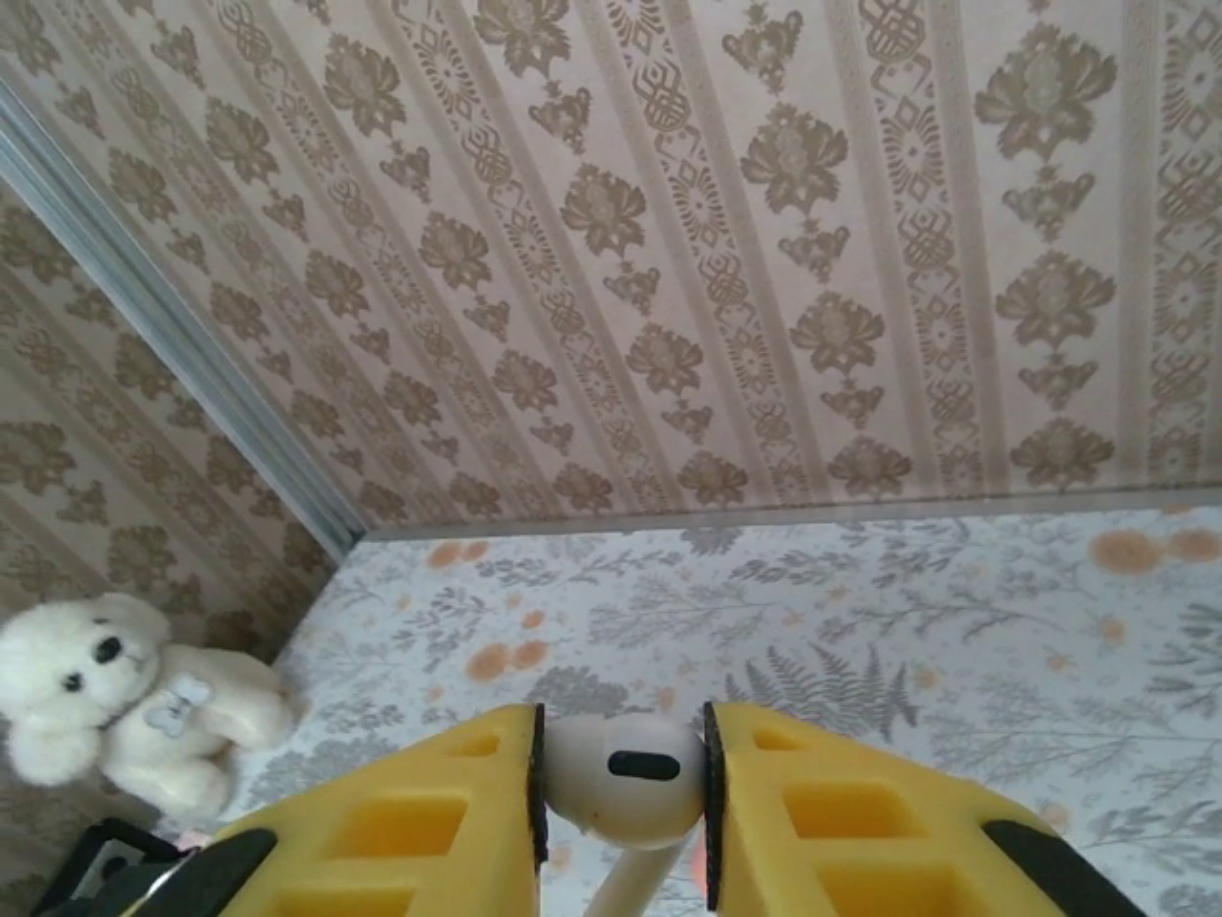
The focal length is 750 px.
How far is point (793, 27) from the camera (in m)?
0.430
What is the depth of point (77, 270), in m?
0.702
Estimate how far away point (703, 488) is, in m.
0.712
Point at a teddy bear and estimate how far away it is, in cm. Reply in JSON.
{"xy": [100, 692], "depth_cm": 58.7}
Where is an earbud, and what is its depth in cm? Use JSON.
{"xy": [625, 774], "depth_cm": 8.3}
